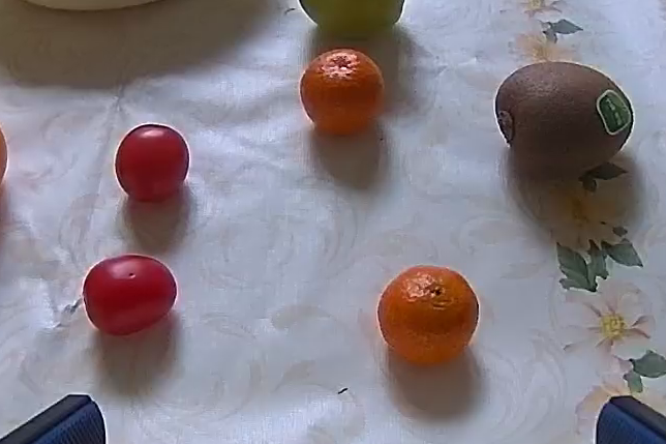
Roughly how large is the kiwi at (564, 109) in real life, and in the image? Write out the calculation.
Real size ~ 4.8 cm
Endpoints: (564, 62), (564, 175)
Apparent size = 175 - 62 = 113 px
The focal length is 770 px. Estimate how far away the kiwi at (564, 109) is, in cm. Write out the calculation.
Depth = focal length * real size / apparent size = 770 * 4.8 / 113 = 32.7 cm
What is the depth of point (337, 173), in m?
0.327
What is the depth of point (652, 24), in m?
0.380
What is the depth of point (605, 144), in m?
0.308
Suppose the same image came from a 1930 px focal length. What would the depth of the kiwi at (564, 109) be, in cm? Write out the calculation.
Depth = focal length * real size / apparent size = 1930 * 4.8 / 113 = 82.0 cm
